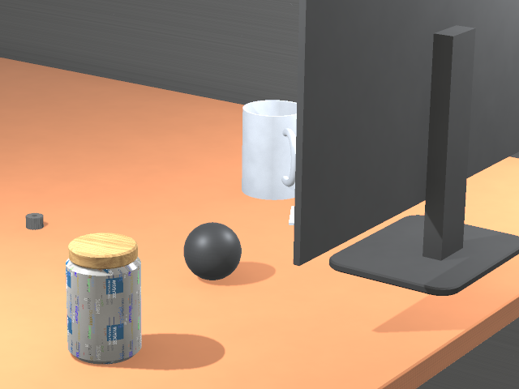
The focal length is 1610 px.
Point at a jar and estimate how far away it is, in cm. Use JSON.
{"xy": [104, 298], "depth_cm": 159.6}
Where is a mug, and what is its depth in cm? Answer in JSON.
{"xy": [269, 149], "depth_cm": 211.2}
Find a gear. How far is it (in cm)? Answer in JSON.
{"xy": [34, 221], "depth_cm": 200.4}
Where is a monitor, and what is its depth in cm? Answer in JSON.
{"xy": [403, 135], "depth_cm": 181.4}
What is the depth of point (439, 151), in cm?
185.9
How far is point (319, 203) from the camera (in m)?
1.69
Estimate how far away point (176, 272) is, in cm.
187.3
